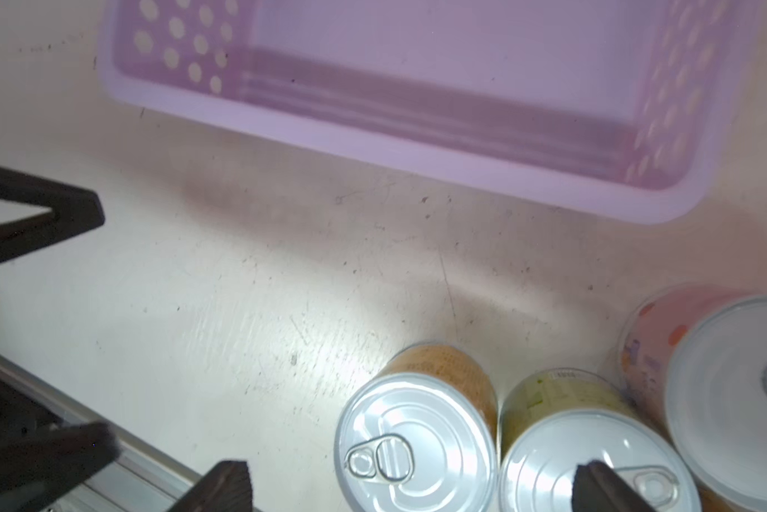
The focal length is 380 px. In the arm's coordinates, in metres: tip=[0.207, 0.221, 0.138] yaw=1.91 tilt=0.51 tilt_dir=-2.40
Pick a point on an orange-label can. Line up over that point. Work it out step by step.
Orange-label can: pixel (418, 401)
Spot straight below the gripper: (458, 394)
Offset right in the image ≈ -0.018 m
Offset up in the image ≈ -0.003 m
Image right, in the arm's axes = (cos(yaw), sin(yaw)) = (cos(1.91), sin(1.91)) = (-0.333, 0.943)
Image up, in the arm's axes = (-sin(yaw), cos(yaw)) = (-0.943, -0.333)
Move = offset right × image right + offset up × image up = -0.018 × (-0.333, 0.943) + (-0.003) × (-0.943, -0.333) = (0.009, -0.016) m
New position = tip + move = (0.207, 0.221) + (0.009, -0.016) = (0.216, 0.205) m
Length of the move = √(0.009² + (-0.016)²) = 0.018 m
Lined up already (within 0.02 m)? 0.018 < 0.02, so yes
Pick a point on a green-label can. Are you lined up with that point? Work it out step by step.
Green-label can: pixel (538, 470)
Spot straight below the gripper: (458, 394)
Offset right in the image ≈ 0.034 m
Offset up in the image ≈ -0.028 m
Image right, in the arm's axes = (cos(yaw), sin(yaw)) = (cos(1.91), sin(1.91)) = (-0.333, 0.943)
Image up, in the arm's axes = (-sin(yaw), cos(yaw)) = (-0.943, -0.333)
Move = offset right × image right + offset up × image up = 0.034 × (-0.333, 0.943) + (-0.028) × (-0.943, -0.333) = (0.015, 0.041) m
New position = tip + move = (0.207, 0.221) + (0.015, 0.041) = (0.222, 0.262) m
Length of the move = √(0.015² + 0.041²) = 0.044 m
Lined up (within 0.02 m)? 0.044 ≥ 0.02, so no
